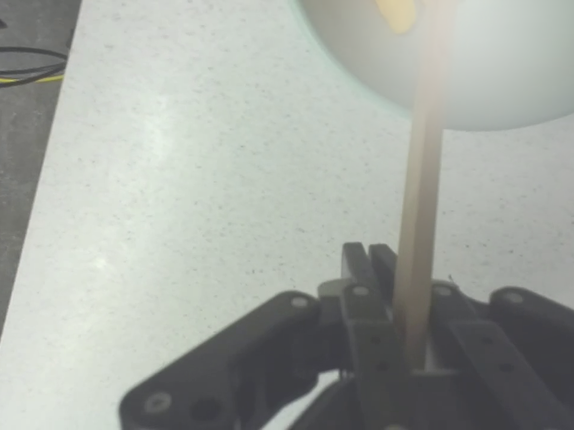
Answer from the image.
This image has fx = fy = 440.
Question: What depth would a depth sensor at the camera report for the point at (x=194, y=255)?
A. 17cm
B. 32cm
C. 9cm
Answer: B

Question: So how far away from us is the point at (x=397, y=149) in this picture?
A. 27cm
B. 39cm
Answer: A

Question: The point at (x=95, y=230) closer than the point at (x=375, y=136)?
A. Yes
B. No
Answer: B

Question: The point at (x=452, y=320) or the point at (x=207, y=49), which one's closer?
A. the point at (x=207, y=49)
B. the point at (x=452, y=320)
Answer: B

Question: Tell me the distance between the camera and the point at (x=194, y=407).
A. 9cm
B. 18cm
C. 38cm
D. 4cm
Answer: A

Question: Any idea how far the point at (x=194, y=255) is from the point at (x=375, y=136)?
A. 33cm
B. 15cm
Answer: B

